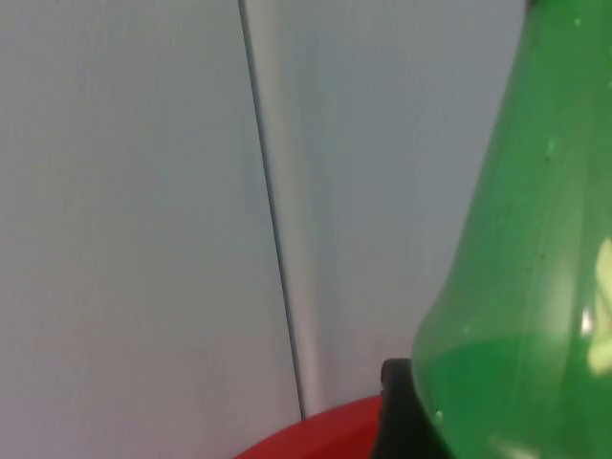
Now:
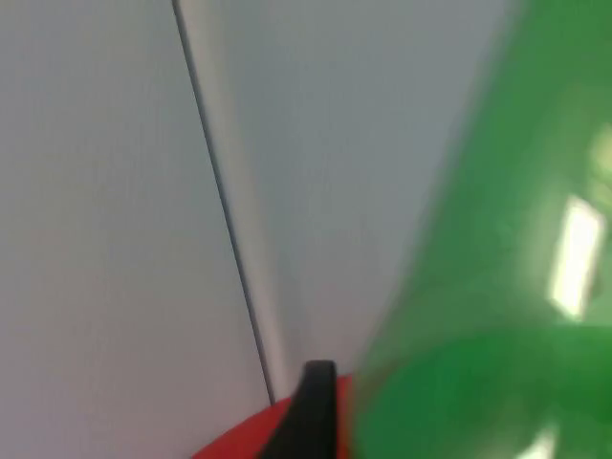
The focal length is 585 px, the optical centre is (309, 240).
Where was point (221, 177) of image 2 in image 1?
[273, 188]
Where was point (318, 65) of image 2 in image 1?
[373, 86]
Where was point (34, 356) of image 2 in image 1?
[85, 348]
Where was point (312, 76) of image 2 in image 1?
[366, 96]
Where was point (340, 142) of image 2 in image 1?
[388, 162]
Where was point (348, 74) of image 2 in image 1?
[401, 96]
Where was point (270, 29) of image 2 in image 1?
[330, 49]
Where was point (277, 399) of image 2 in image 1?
[308, 411]
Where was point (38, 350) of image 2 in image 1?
[89, 343]
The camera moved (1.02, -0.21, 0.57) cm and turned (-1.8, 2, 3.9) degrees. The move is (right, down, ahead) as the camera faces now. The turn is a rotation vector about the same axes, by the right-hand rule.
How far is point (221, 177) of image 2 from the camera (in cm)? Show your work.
Same point in image 1: (273, 188)
Lens distortion: small
With the camera's turn undone = (273, 188) rotated by (1.8, -2, -3.9) degrees = (248, 173)
Disparity in x = 248 − 221 = 27 px
Pixels from centre = 248 − 309 = -61 px
Depth = (focal length × move right − pixels from centre × move ahead) ÷ disparity = (585 × 1.02 − (-61) × 0.57) ÷ 27 = (596.7 − (-34.77)) ÷ 27 = 631.47 ÷ 27 = 23.4 cm
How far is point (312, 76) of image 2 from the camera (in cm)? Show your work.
Same point in image 1: (366, 96)
Lens distortion: small
With the camera's turn undone = (366, 96) rotated by (1.8, -2, -3.9) degrees = (335, 74)
Disparity in x = 335 − 312 = 23 px
Pixels from centre = 335 − 309 = 26 px
Depth = (focal length × move right − pixels from centre × move ahead) ÷ disparity = (585 × 1.02 − 26 × 0.57) ÷ 23 = (596.7 − 14.82) ÷ 23 = 581.88 ÷ 23 = 25.3 cm
